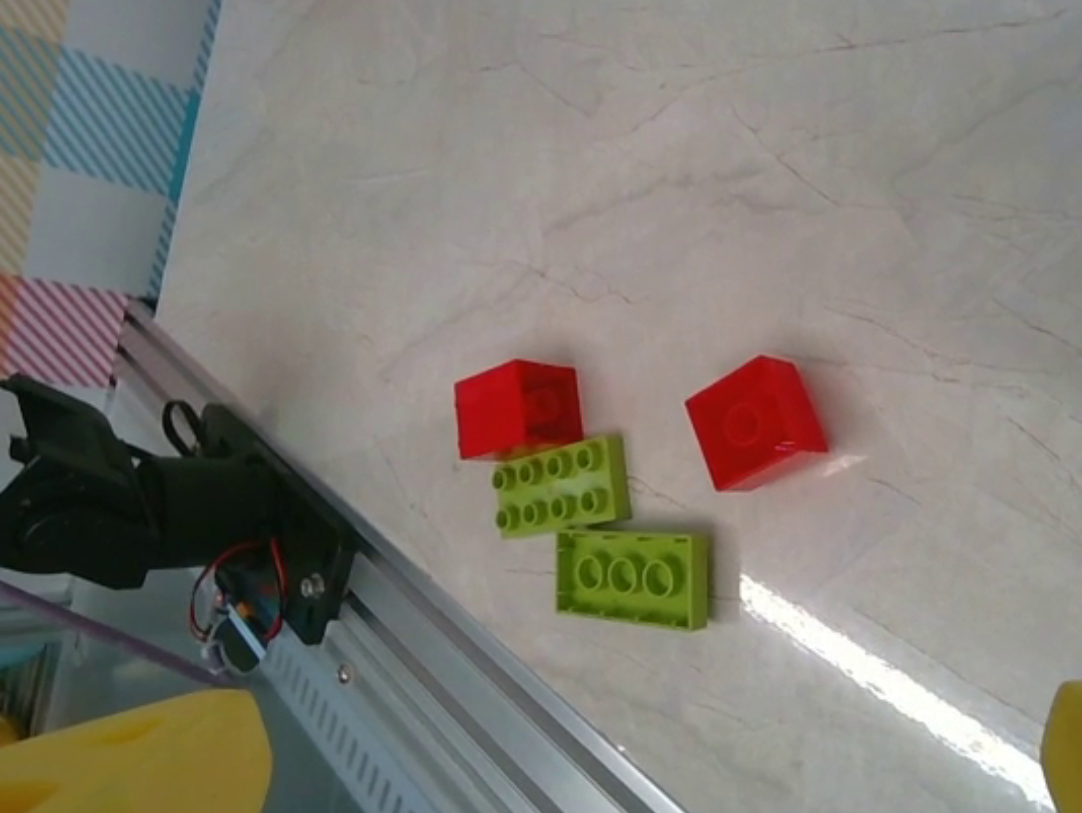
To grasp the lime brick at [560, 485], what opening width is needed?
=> 30 mm
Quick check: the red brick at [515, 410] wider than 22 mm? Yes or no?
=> yes
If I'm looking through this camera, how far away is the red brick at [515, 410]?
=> 295 mm
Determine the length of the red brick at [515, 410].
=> 49 mm
